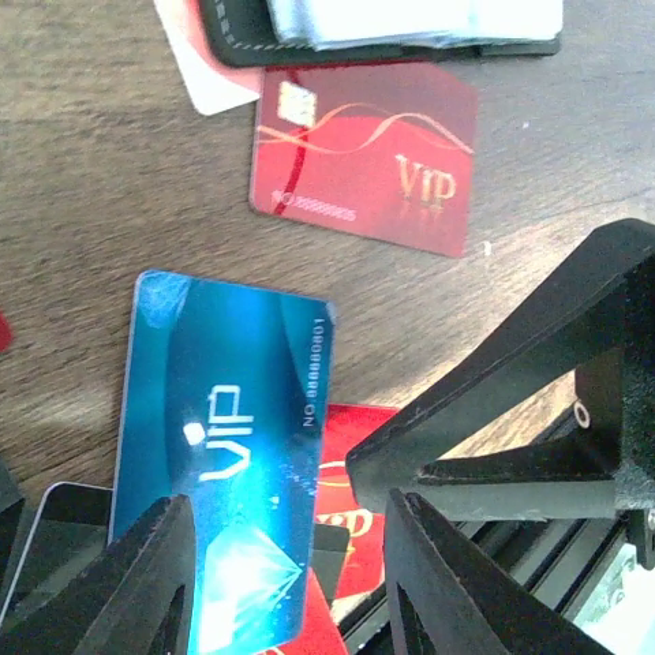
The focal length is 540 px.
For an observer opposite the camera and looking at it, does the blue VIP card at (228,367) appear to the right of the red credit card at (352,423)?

Yes

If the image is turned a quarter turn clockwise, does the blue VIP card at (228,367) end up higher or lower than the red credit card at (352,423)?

Higher

